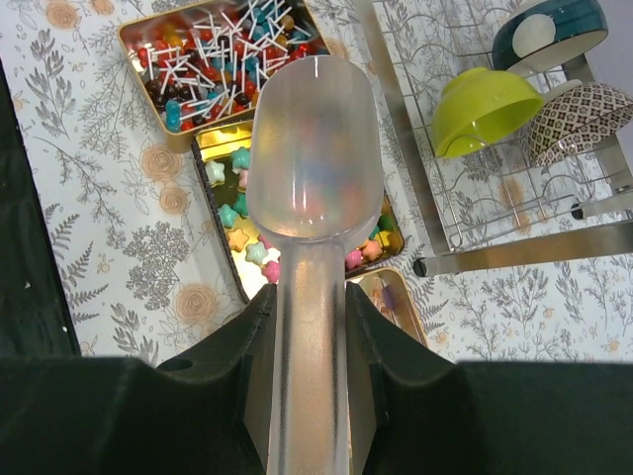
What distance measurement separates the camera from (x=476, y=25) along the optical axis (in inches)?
20.74

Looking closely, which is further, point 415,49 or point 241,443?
point 415,49

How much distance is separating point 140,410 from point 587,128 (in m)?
0.49

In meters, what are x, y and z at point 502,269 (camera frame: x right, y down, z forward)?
(0.234, 0.035, 0.487)

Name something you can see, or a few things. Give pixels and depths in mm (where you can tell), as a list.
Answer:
- clear scoop (314, 147)
- candies (203, 60): 399 mm

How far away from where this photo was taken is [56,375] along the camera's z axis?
34mm

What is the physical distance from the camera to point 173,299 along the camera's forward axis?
1.238 feet

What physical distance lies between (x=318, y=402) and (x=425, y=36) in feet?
1.69

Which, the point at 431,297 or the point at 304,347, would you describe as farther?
the point at 431,297

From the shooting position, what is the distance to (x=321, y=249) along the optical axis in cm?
14.1

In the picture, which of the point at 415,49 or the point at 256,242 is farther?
the point at 415,49

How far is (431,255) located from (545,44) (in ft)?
0.82

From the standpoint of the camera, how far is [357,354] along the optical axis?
88mm

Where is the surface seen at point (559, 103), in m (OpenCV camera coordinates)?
(0.256, -0.146, 0.406)

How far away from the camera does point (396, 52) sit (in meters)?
0.48

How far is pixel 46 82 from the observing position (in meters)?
0.37

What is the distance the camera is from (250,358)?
0.259ft

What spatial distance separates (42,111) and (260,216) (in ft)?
1.13
